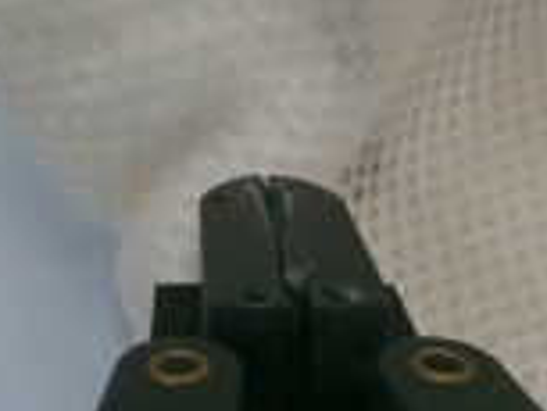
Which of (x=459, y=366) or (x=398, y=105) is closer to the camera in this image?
(x=459, y=366)

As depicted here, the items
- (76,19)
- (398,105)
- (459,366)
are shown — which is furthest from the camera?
(398,105)

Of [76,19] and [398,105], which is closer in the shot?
[76,19]

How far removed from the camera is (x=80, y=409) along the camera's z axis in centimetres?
13.9

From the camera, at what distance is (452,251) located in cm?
14.3

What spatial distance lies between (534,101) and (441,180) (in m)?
0.029

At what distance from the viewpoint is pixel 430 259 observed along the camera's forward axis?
5.61 inches

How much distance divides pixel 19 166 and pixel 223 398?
0.376ft

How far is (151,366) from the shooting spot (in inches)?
2.88

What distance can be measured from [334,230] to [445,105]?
0.077 metres

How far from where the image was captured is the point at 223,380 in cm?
7.2

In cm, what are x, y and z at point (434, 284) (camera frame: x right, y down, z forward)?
(2.8, 1.4, 14.0)

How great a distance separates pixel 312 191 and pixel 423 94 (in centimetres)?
6.2

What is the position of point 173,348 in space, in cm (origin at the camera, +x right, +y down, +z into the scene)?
(-1.0, 1.4, 7.6)

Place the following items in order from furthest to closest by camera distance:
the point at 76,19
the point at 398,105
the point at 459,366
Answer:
1. the point at 398,105
2. the point at 76,19
3. the point at 459,366

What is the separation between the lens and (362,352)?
0.080m

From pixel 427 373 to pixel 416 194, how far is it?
3.19 inches

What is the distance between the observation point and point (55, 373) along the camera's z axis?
143 mm

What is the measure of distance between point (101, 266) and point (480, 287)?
72 mm

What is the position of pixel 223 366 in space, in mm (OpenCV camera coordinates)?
(-5, 15, 74)

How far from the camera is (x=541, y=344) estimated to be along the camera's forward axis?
0.425 ft

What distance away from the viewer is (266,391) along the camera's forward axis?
82 millimetres
